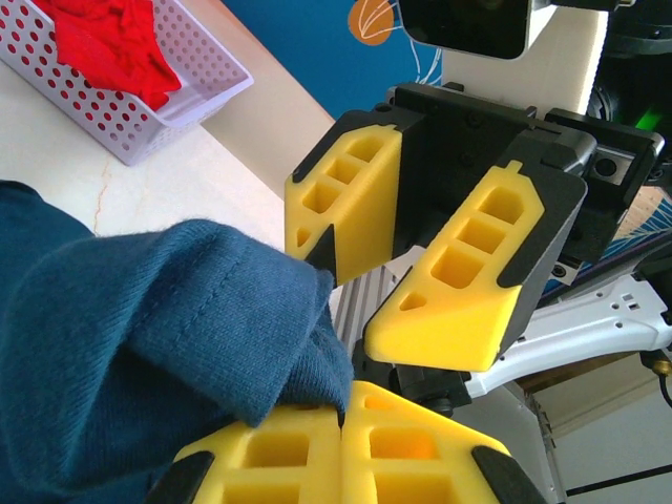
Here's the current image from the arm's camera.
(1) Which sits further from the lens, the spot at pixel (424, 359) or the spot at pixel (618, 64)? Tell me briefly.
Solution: The spot at pixel (618, 64), I'd say.
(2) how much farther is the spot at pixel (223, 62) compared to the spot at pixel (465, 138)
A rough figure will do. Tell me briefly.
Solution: The spot at pixel (223, 62) is farther by 0.46 metres.
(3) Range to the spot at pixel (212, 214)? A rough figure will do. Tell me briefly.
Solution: That's 0.51 metres.
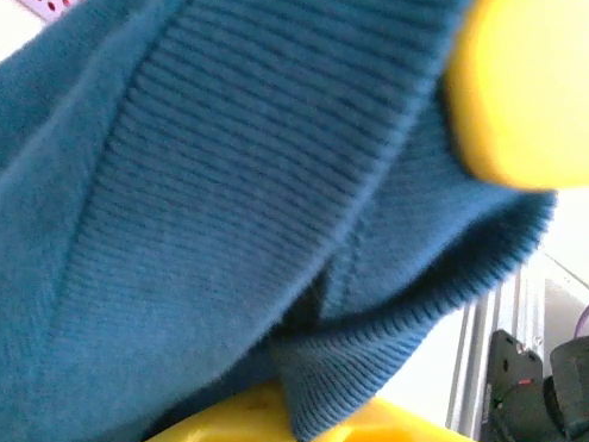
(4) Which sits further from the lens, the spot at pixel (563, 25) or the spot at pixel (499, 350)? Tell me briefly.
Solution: The spot at pixel (499, 350), I'd say.
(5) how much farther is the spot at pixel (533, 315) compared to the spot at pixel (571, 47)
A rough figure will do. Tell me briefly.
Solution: The spot at pixel (533, 315) is farther by 0.55 metres.
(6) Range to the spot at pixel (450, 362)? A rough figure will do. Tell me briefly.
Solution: That's 0.47 metres.
